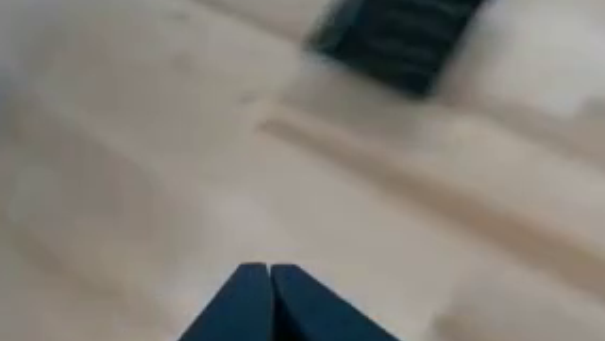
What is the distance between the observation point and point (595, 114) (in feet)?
0.90

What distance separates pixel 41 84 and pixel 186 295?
16.5cm

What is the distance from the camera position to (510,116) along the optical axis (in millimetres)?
286

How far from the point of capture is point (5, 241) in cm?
35.1

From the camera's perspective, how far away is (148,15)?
0.37 metres

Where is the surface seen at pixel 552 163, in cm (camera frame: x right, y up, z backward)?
(9.3, 0.3, -27.4)

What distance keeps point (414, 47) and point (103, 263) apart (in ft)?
0.57

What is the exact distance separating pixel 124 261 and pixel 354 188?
0.12 metres

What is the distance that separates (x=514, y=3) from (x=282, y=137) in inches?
4.45

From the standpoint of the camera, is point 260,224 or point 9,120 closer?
point 260,224

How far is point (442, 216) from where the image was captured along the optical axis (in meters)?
0.28

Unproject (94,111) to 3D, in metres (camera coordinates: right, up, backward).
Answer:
(-0.112, 0.032, -0.362)

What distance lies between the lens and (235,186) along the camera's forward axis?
0.32 meters

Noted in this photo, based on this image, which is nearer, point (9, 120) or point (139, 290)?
point (139, 290)

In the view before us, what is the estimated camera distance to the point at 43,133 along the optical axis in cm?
36.9

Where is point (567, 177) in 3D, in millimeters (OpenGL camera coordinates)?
(97, -3, -270)

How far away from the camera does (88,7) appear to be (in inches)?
15.47

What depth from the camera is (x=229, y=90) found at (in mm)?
337

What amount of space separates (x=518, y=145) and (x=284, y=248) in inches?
4.02

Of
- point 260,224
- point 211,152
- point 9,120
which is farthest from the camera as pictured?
point 9,120

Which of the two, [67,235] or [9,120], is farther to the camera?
[9,120]

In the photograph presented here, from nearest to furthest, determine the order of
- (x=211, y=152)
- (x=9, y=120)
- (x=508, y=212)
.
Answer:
(x=508, y=212) < (x=211, y=152) < (x=9, y=120)

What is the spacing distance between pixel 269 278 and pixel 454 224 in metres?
0.19
